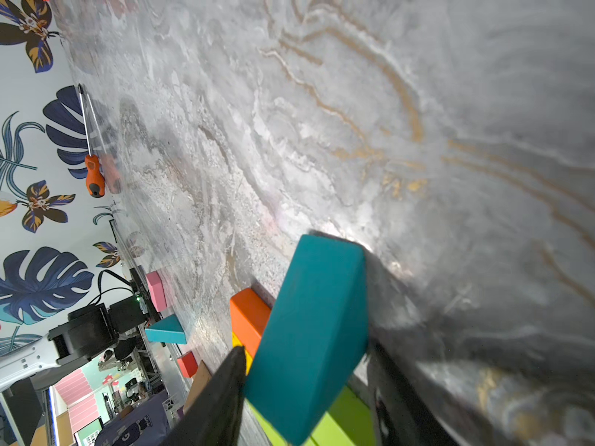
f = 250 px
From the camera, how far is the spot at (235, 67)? Its depth is about 10.4 centimetres.
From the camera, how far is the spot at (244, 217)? Its depth is about 13.4 centimetres.
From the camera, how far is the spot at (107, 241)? Its depth is about 75.4 centimetres.
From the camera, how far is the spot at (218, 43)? Its depth is about 10.7 centimetres.
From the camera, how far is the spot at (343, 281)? Its depth is about 8.1 centimetres.
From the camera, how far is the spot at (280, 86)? Its depth is about 8.8 centimetres.
